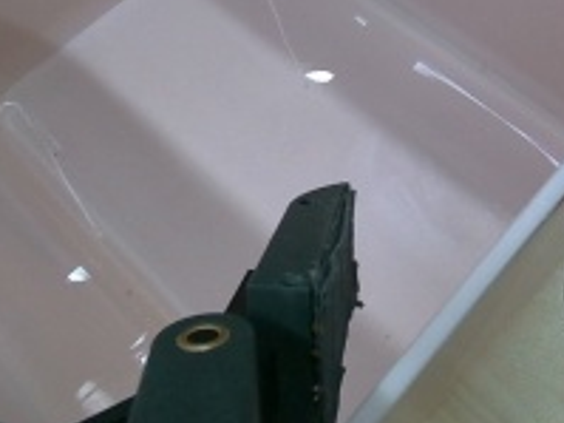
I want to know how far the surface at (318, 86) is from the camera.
239 millimeters.
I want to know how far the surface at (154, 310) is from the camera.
220 millimeters.
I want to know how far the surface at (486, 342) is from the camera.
189 millimeters.
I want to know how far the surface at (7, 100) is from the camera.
269 millimeters.
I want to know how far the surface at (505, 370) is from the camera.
184 millimeters.
